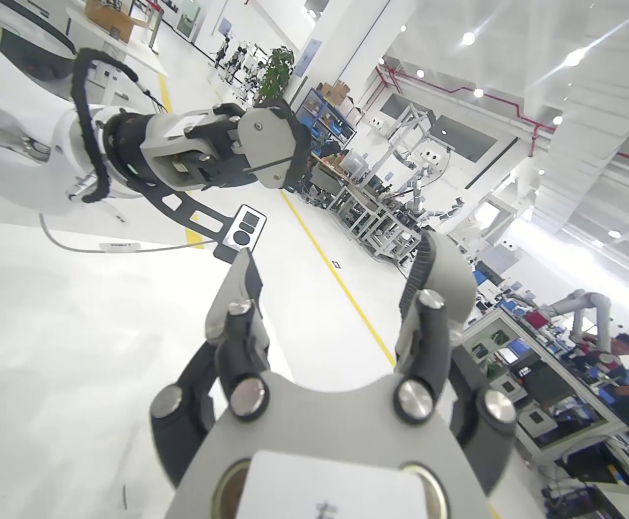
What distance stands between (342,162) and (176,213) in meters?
4.19

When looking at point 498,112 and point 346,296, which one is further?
point 498,112

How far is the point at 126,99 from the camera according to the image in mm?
2275

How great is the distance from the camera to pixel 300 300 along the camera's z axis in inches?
71.12

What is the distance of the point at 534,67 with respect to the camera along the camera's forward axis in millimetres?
3976

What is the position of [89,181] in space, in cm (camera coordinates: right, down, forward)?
(-19.4, -4.9, 17.4)

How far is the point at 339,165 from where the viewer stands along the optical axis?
425.8cm

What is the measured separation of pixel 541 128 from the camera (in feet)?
15.86

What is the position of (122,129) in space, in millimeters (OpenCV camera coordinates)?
(-170, -91, 177)

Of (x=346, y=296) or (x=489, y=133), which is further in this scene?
(x=489, y=133)

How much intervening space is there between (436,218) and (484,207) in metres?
3.23

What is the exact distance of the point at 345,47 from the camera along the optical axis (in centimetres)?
436.5

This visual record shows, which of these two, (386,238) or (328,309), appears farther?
(386,238)

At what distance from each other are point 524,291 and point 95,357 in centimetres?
686.4

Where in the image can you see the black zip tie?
(268, 164)

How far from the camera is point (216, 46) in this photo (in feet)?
18.47

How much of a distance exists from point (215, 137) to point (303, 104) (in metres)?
5.26

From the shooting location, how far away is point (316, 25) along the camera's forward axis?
4.35 m
